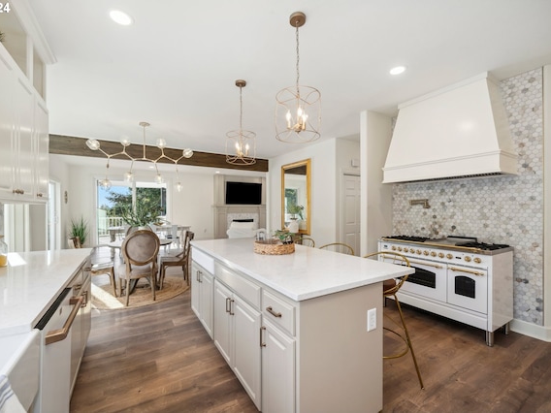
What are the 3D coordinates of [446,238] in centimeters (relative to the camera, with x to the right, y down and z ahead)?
(217, 41, 321)

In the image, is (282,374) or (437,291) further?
(437,291)

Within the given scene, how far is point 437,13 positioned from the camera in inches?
71.2

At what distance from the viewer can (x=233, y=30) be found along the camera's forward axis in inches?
78.6

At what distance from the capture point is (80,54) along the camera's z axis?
2.29 metres

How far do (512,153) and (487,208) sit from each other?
64cm

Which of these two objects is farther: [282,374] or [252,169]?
[252,169]

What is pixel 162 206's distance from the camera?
28.8ft

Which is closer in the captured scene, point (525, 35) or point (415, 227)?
point (525, 35)

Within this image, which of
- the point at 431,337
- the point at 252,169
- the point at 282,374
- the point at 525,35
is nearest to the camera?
the point at 282,374

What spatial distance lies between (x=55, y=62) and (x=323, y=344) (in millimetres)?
3237

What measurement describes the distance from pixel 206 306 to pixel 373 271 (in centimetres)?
173

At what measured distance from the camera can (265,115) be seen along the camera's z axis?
150 inches

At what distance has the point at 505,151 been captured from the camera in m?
2.54

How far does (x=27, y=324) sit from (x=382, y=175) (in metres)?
3.84

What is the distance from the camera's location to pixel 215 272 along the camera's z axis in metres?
2.28

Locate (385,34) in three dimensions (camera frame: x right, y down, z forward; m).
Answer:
(0.88, -1.38, 2.03)

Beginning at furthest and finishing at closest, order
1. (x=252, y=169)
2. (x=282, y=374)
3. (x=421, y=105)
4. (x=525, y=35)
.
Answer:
(x=252, y=169), (x=421, y=105), (x=525, y=35), (x=282, y=374)

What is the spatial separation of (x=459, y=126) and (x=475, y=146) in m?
0.31

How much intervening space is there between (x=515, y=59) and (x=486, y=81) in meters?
0.26

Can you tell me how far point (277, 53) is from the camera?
229 centimetres

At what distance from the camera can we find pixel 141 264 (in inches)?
142

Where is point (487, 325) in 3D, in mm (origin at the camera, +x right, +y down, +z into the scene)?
(2044, 1147, 2446)
